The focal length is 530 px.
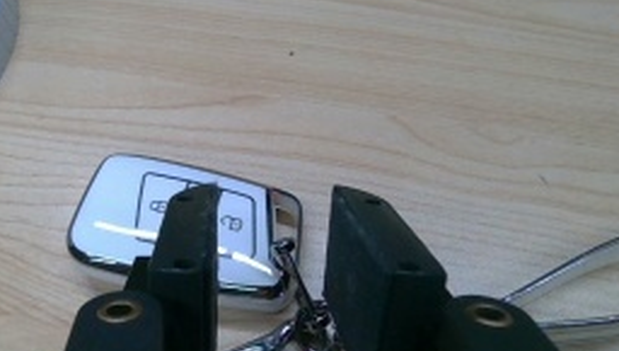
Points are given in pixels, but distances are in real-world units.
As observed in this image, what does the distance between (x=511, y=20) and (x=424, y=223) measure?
92 millimetres

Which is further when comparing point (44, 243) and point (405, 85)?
point (405, 85)

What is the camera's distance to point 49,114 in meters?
0.18

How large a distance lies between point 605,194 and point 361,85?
3.17 inches

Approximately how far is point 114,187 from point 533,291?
11.9 cm

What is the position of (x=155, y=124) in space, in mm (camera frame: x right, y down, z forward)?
(-54, -18, 181)

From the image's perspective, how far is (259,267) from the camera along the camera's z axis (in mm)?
136

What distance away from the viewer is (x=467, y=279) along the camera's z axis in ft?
0.49

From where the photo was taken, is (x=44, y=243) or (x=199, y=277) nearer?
(x=199, y=277)

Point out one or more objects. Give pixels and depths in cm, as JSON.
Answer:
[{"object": "silver-edged car key fob", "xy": [143, 219], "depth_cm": 14.3}]

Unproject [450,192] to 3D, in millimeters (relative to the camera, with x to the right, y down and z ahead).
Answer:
(42, 5, 166)

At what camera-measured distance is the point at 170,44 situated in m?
0.20

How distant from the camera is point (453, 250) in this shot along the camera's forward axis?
0.16 m

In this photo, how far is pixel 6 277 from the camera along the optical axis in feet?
0.49

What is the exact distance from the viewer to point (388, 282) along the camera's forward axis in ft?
0.25

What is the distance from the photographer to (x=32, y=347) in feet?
0.45

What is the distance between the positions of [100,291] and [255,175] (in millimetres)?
60

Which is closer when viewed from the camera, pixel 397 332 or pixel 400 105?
pixel 397 332
